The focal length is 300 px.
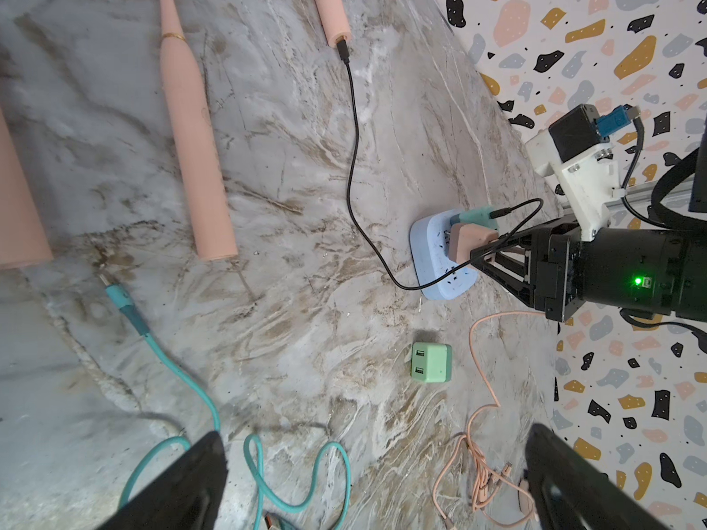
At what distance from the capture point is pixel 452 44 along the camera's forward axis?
45.6cm

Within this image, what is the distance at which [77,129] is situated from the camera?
0.605ft

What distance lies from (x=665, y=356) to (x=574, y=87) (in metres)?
0.527

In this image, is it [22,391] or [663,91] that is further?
[663,91]

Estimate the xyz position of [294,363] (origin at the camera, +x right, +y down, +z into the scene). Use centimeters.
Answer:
(-4.8, 7.9, 25.2)

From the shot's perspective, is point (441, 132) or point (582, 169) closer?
point (582, 169)

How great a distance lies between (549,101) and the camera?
21.84 inches

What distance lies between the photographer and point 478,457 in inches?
15.87

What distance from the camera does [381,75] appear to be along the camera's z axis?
0.349 m

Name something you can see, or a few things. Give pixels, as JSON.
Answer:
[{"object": "black cable", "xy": [354, 151]}]

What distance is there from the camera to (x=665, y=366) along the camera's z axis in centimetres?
55.3

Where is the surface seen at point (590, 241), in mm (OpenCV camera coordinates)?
(183, -17, 219)

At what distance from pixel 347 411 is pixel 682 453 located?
67.6 cm

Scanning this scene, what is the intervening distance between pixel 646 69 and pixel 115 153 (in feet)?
2.355

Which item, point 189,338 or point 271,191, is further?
point 271,191

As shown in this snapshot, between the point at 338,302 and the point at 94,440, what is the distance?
18.2 cm

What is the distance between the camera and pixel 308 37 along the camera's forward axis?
290 mm

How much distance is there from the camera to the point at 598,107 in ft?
1.763
